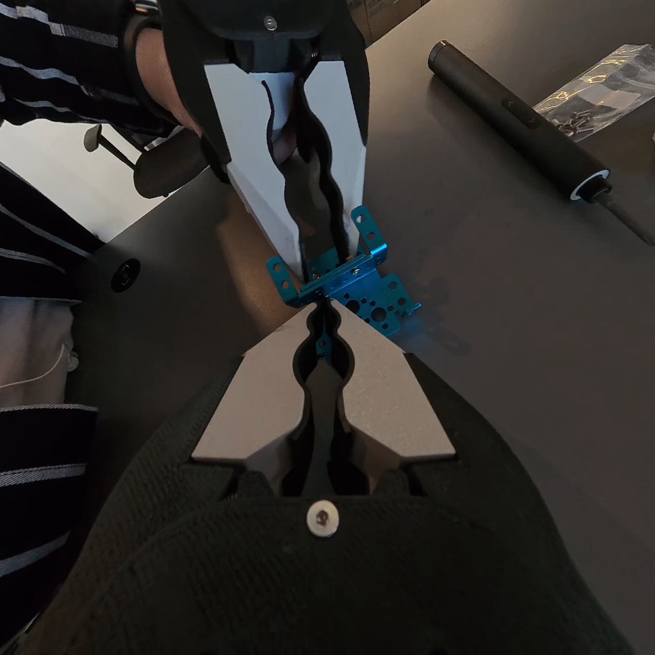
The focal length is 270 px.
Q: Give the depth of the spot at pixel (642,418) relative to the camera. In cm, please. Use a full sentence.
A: The spot at pixel (642,418) sits 10.4 centimeters from the camera.
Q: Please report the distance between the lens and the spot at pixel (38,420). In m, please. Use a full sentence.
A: In this image, the depth of the spot at pixel (38,420) is roughly 0.140 meters.
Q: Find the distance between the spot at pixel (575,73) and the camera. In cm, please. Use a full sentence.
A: The distance between the lens and the spot at pixel (575,73) is 16.5 centimeters.
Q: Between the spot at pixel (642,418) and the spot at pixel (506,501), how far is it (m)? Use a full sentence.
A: Measured point to point, the spot at pixel (506,501) and the spot at pixel (642,418) are 0.095 meters apart.
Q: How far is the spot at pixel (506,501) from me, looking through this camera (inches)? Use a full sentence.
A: The spot at pixel (506,501) appears at a camera distance of 2.2 inches.
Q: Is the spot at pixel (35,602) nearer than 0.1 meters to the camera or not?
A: no
